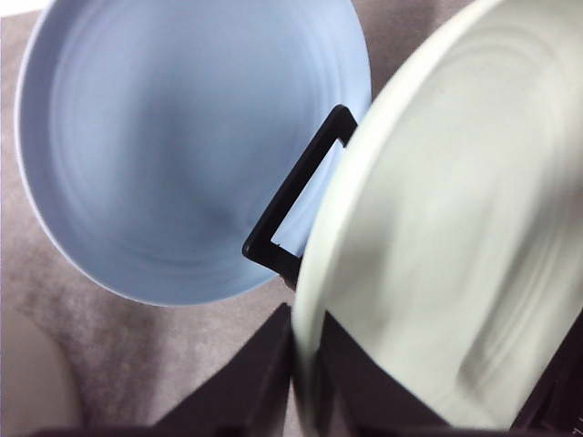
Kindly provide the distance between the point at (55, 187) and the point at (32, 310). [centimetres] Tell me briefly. That's roughly 28.0 cm.
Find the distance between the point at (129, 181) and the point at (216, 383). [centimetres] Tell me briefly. It's about 15.9 cm.
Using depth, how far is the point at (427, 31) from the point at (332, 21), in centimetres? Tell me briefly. Looks like 11.8 cm.
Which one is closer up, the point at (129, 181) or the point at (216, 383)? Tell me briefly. The point at (216, 383), by the look of it.
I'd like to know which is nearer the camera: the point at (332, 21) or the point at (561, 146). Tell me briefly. The nearer one is the point at (561, 146).
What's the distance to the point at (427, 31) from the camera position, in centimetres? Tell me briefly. Close to 32.0 cm.
